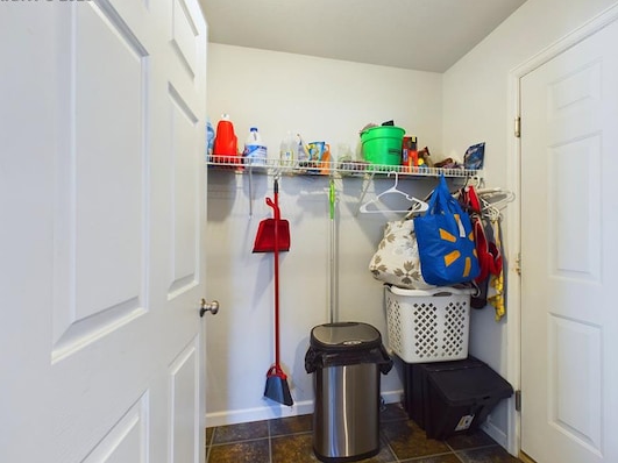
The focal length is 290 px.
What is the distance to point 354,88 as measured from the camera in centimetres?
205

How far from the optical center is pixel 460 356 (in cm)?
168

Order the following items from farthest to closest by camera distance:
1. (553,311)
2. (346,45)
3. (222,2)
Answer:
1. (346,45)
2. (222,2)
3. (553,311)

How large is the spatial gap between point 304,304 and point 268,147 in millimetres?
1062

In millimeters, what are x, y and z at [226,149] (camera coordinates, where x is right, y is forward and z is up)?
(-446, 1643, 447)

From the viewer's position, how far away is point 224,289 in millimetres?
1861

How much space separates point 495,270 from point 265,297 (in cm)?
136

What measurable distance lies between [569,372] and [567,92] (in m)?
1.27

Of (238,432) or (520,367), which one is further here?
(238,432)

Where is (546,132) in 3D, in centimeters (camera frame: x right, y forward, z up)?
(116, 138, 48)

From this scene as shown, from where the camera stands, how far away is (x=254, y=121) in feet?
6.35

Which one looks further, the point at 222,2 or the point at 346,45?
the point at 346,45

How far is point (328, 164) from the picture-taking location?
1732 mm

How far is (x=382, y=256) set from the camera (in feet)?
5.48

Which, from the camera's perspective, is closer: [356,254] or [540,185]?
[540,185]

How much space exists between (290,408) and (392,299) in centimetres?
98

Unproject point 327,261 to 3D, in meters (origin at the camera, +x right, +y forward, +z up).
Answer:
(0.13, 1.96, -0.20)

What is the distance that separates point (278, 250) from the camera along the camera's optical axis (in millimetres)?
1805

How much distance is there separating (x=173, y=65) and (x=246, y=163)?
795 mm

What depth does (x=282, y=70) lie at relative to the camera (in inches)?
77.9

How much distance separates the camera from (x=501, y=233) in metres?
1.59

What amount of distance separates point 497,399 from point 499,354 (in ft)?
0.82

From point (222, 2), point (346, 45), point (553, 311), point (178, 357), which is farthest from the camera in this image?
point (346, 45)
